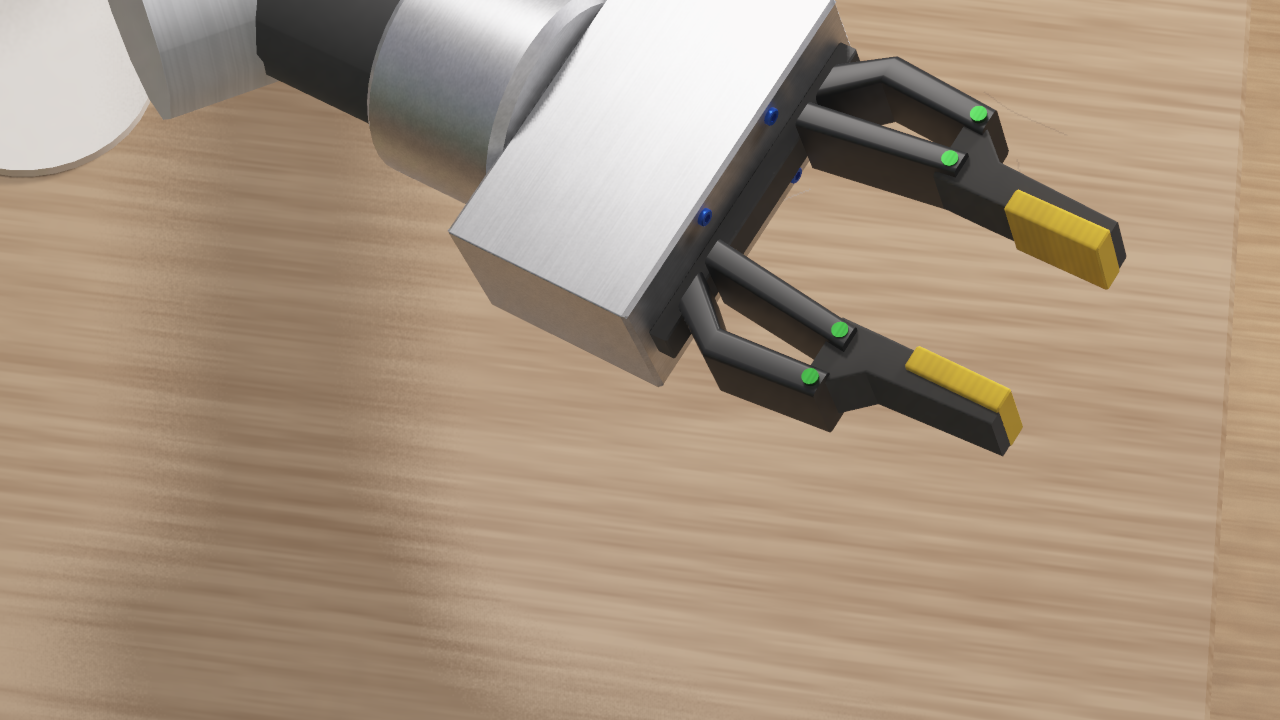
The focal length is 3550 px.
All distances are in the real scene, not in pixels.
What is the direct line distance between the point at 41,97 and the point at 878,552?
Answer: 36 centimetres
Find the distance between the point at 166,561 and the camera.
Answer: 121 centimetres
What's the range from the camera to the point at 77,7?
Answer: 133 centimetres
